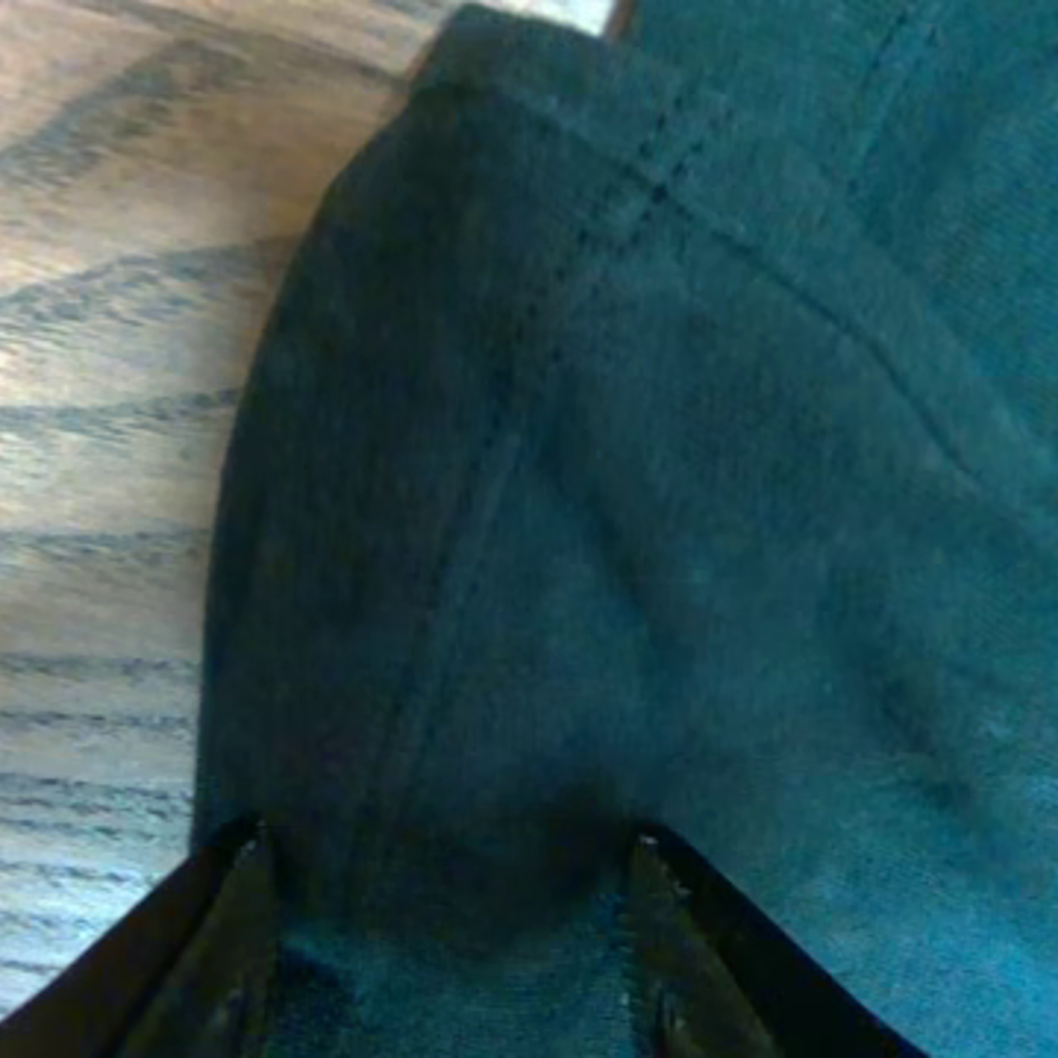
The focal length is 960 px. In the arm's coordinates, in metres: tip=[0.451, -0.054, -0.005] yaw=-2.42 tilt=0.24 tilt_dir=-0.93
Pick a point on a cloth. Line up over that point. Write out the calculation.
Cloth: at (803, 524)
Going straight down, the gripper lands at: (449, 868)
Error right in the image ≈ 0.032 m
Error up in the image ≈ 0.035 m
Image right, in the arm's axes = (cos(yaw), sin(yaw)) = (cos(-2.42), sin(-2.42)) = (-0.751, -0.661)
Image up, in the arm's axes = (-sin(yaw), cos(yaw)) = (0.661, -0.751)
Move = error right · image right + error up · image up = 0.032 · (-0.751, -0.661) + 0.035 · (0.661, -0.751) = (-0.001, -0.047) m
New position = tip + move = (0.451, -0.054) + (-0.001, -0.047) = (0.450, -0.101) m
Distance to move = √((-0.001)² + (-0.047)²) = 0.047 m
Lined up before moving (within 0.02 m)? 0.047 ≥ 0.02, so no
